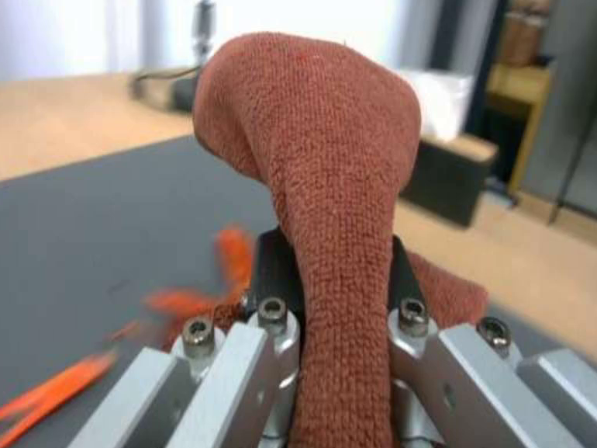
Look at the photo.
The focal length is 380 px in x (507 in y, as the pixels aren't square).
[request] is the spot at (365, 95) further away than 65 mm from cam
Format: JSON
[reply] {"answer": true}
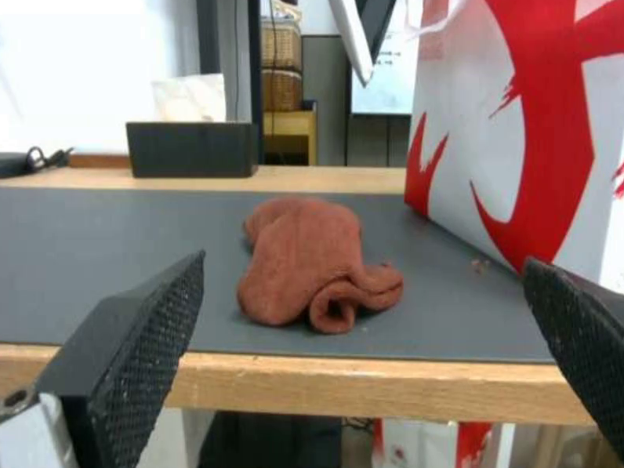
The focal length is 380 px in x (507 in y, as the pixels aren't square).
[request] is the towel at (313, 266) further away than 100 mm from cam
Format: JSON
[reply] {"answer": true}
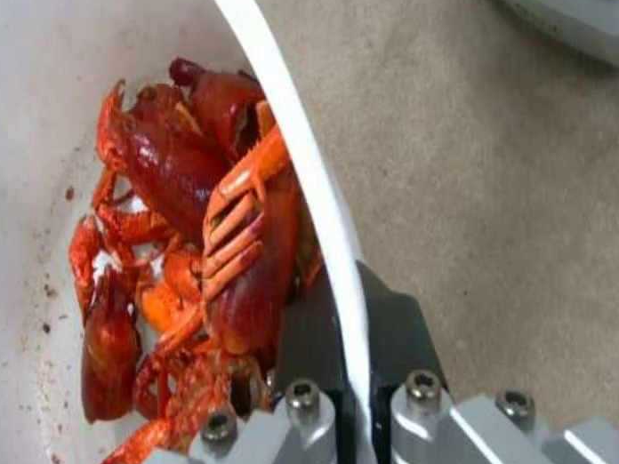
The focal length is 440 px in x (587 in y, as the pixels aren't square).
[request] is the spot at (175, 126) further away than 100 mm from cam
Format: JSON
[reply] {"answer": true}
